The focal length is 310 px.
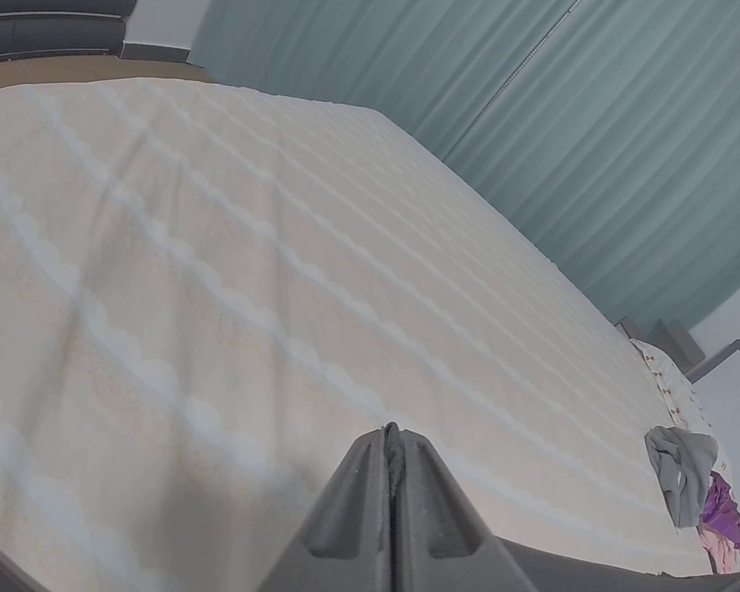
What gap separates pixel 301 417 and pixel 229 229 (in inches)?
6.20

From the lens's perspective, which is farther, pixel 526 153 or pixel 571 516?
pixel 526 153

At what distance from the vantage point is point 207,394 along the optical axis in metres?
0.153

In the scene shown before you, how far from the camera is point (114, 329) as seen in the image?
14.1cm

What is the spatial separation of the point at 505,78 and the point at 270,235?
134.7 centimetres

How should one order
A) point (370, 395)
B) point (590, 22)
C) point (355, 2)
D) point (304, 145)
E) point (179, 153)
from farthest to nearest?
point (355, 2), point (590, 22), point (304, 145), point (179, 153), point (370, 395)

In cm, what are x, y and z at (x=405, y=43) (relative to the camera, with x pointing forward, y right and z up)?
(111.8, 14.1, 111.6)

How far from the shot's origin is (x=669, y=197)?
102.6 cm

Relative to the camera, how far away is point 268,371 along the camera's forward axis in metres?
0.182

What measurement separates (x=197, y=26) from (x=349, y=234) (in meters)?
2.205

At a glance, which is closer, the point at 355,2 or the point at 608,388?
the point at 608,388

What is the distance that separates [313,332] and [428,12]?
1506mm

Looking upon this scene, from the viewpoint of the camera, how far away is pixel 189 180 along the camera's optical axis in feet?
0.810

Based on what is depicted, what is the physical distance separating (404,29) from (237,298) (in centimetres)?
149.2

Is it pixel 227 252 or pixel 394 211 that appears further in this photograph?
pixel 394 211

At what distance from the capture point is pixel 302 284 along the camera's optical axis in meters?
0.248

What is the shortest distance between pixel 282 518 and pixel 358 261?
0.234 m

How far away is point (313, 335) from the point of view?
0.725 ft

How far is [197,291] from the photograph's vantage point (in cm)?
18.8

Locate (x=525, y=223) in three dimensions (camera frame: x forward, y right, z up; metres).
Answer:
(1.336, 0.733, 0.338)

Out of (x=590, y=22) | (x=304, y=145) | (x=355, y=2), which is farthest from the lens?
(x=355, y=2)

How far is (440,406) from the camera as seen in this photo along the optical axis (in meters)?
0.244

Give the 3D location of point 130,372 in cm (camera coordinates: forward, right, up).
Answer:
(13.4, -12.2, -4.0)
